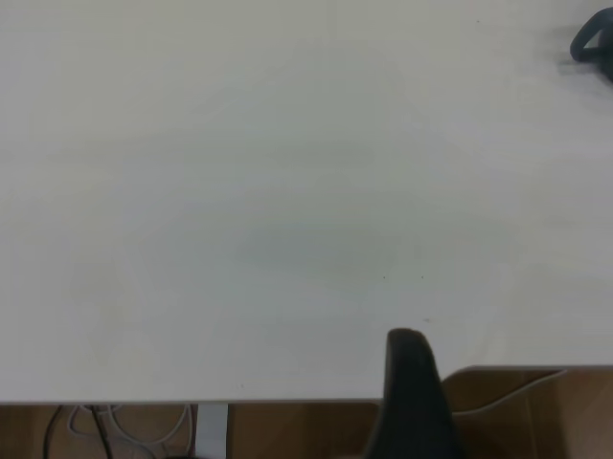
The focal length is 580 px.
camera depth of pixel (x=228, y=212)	20 in
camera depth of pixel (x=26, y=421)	49 in
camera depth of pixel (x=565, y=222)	20 in
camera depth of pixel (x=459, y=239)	20 in
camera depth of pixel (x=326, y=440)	48 in
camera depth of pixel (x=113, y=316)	19 in
